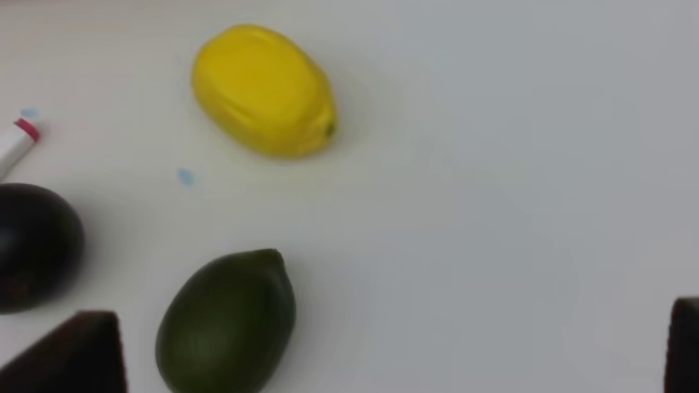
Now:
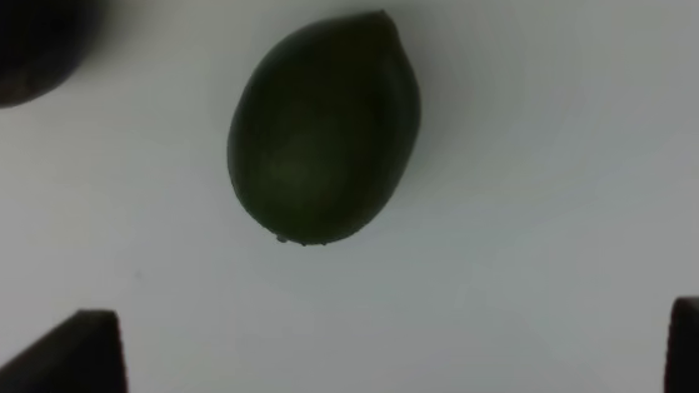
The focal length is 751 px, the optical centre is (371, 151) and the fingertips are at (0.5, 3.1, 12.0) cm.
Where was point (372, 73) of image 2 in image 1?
[261, 271]
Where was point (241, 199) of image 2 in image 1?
[159, 374]
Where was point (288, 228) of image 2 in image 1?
out of view
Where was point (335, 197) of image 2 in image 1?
[230, 362]
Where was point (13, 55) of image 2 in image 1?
[27, 257]
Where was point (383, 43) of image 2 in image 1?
[271, 260]
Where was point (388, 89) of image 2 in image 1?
[272, 283]
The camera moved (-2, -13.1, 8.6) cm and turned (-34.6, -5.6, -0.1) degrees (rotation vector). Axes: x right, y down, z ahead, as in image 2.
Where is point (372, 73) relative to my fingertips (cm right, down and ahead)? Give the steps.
Same point in image 1: (261, 271)
Lens distortion: small
Without the rotation = (261, 271) rotated by (34.6, 5.6, 0.1) degrees = (331, -207)
Parallax in y = -207 - 73 = -280 px
Pixels from centre = -207 - 151 = -358 px
Depth = (focal length * move down - pixels from centre * move ahead) / parallax = (751 * (-13.1) - (-358) * 8.6) / (-280) = (-9838.1 - (-3078.8)) / (-280) = -6759.3 / (-280) = 24.1 cm
Right of the camera = (x - centre x) * depth / focal length = (372 - 371) * 24.1 / 751 = 0.0 cm
Down from the camera = (y - centre y) * depth / focal length = (73 - 151) * 24.1 / 751 = -2.5 cm
From the fingertips = (right, down, depth) - fingertips = (0.0, -2.5, 24.1) - (0.5, 3.1, 12.0) = (-0.5, -5.6, 12.1) cm
Between the fingers? no
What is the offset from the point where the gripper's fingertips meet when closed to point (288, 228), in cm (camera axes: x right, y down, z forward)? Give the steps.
Same point in image 1: out of view, so can't triangulate
Depth by eye ≈ 23.5 cm
Right of the camera = (x - centre x) * depth / focal length = (288 - 371) * 23.5 / 751 = -2.6 cm
Down from the camera = (y - centre y) * depth / focal length = (228 - 151) * 23.5 / 751 = 2.4 cm
From the fingertips = (right, down, depth) - fingertips = (-2.6, 2.4, 23.5) - (0.5, 3.1, 12.0) = (-3.1, -0.7, 11.5) cm
Between the fingers? no
